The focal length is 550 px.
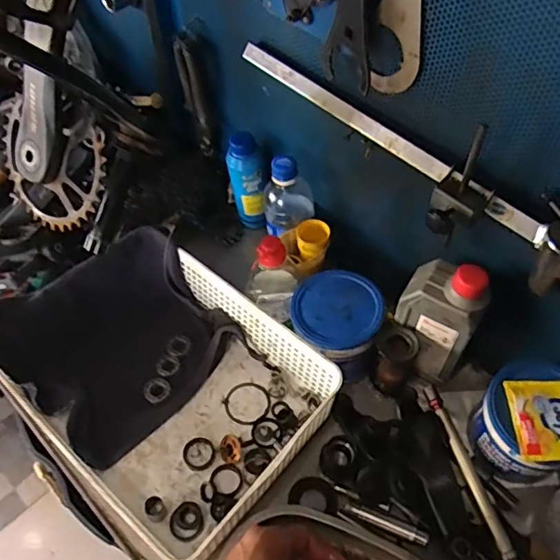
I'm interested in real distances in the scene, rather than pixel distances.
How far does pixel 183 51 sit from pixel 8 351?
41.4 cm

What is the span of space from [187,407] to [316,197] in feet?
0.997

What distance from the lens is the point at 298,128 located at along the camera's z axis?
654 millimetres

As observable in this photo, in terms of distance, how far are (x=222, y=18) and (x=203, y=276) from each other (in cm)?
30.2

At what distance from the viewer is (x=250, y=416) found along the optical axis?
0.629 m

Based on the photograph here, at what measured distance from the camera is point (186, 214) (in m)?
0.780

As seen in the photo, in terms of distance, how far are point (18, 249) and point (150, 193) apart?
19.8cm

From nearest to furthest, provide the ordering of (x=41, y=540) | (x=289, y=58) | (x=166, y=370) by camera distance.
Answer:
(x=289, y=58), (x=166, y=370), (x=41, y=540)

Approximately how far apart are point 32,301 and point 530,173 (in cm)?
52.9

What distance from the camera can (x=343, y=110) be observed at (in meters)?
0.547

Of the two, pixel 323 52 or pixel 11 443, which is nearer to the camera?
pixel 323 52

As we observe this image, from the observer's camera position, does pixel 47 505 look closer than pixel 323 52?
No

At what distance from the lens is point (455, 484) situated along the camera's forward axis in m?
0.562

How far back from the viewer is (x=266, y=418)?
623 millimetres

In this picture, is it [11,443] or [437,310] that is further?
[11,443]

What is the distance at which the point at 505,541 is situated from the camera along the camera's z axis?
0.532m

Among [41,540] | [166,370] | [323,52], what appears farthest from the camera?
[41,540]

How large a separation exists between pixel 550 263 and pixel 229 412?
373 millimetres

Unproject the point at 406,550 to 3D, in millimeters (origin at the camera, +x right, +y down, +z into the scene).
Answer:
(124, 265, 537)

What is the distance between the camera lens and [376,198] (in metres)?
0.622

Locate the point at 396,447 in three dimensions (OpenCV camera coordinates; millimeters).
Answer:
(124, 178, 584)

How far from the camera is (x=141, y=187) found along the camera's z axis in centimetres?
77.1

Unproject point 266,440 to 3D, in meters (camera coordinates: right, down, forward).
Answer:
(-0.015, 0.177, 0.607)
